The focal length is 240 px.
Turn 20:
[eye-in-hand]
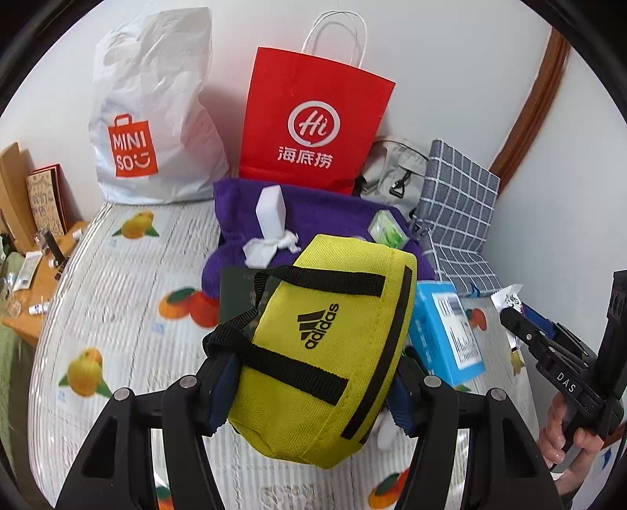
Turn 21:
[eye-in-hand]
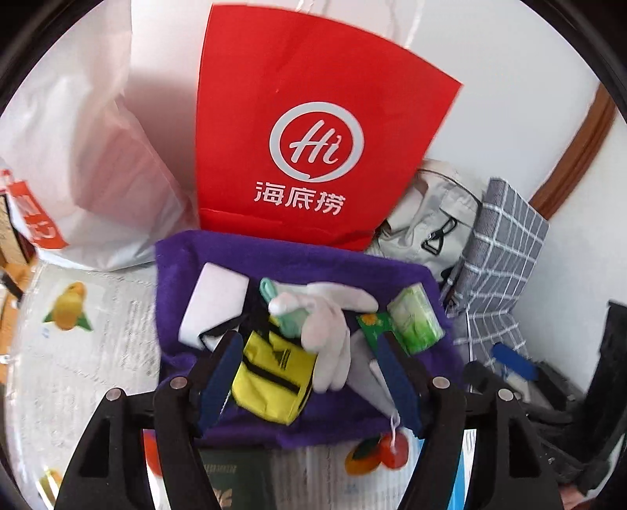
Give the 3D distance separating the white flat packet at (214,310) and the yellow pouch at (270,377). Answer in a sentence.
The straight-line distance between the white flat packet at (214,310) and the yellow pouch at (270,377) is 7.5 centimetres.
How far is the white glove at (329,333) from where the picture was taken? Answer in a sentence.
The depth of the white glove at (329,333) is 22.6 centimetres.
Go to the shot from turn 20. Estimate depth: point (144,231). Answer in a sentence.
Seen from the camera, point (144,231) lies at a depth of 31.0 centimetres.
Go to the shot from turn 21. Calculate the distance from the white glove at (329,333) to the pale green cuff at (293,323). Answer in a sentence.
The actual distance between the white glove at (329,333) and the pale green cuff at (293,323) is close to 3.8 centimetres.
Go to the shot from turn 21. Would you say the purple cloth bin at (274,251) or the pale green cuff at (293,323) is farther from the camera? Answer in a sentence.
Comparing the pale green cuff at (293,323) and the purple cloth bin at (274,251), the more distant object is the purple cloth bin.
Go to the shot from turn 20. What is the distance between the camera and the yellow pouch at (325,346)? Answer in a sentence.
The depth of the yellow pouch at (325,346) is 9.1 centimetres.
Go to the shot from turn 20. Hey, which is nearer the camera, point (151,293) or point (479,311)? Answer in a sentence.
Checking point (151,293) against point (479,311), the one with less depth is point (151,293).
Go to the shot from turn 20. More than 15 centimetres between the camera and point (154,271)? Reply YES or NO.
YES
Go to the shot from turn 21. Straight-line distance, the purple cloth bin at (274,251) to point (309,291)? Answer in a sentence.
From the purple cloth bin at (274,251) to point (309,291) it is 6.0 centimetres.
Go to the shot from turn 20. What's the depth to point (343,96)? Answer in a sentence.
From the lens, point (343,96) is about 30.5 centimetres away.
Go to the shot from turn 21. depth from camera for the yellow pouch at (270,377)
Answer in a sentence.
The camera depth at the yellow pouch at (270,377) is 18.9 centimetres.
